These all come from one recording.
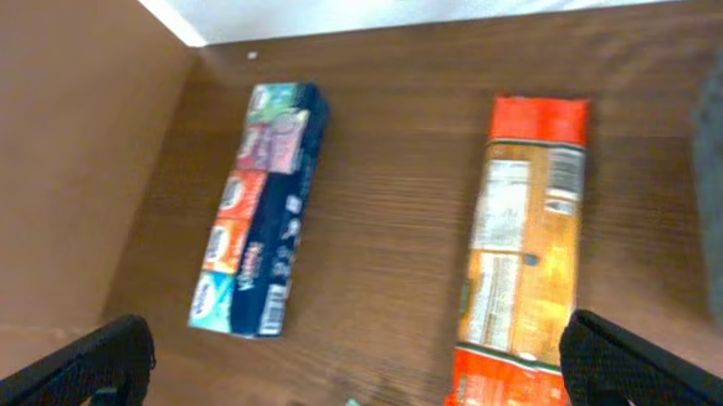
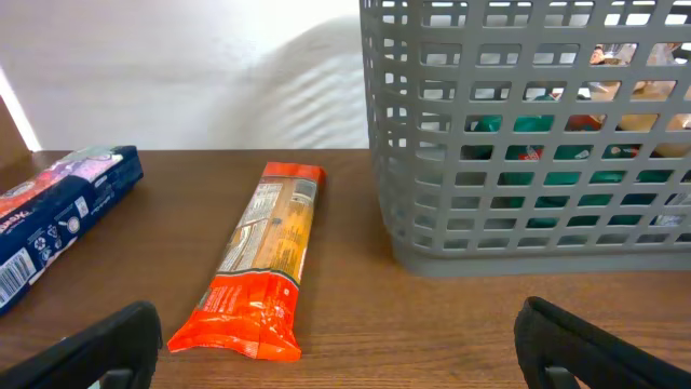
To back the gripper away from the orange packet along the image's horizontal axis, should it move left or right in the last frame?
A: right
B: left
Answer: A: right
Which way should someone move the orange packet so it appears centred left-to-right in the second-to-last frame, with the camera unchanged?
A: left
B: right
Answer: A: left
